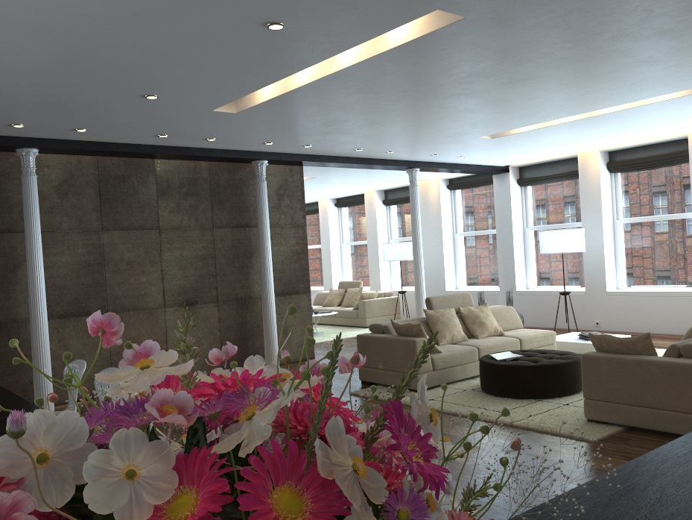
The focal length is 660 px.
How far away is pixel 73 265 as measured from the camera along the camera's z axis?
25.7 feet

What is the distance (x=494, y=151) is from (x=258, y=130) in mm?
4284

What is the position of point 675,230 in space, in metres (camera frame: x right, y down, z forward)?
(5.17, -0.47, 10.25)

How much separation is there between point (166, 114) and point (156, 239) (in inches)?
94.3

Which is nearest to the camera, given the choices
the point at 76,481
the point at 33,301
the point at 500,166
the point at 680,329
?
the point at 76,481

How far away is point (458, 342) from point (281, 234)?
3.15 meters

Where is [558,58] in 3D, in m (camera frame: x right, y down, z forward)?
(1.71, -1.62, 5.29)

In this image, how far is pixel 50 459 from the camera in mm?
445

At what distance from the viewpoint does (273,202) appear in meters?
9.56

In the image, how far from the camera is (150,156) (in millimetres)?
8221

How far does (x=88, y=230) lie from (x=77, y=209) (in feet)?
0.90

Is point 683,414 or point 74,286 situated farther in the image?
point 74,286

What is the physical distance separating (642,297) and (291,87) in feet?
23.7

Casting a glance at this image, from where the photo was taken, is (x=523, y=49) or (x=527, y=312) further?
(x=527, y=312)

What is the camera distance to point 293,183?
9.80 meters

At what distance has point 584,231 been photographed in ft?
33.9

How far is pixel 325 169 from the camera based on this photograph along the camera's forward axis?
36.8 feet

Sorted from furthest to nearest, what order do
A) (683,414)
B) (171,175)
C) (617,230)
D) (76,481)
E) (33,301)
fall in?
(617,230) > (171,175) > (33,301) > (683,414) > (76,481)

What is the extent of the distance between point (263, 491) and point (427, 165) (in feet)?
35.4

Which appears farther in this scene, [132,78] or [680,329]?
[680,329]

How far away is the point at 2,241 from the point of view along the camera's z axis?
7371mm

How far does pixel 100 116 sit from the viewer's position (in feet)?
21.1

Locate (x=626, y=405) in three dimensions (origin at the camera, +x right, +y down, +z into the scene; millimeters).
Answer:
(2216, 1146, 5158)
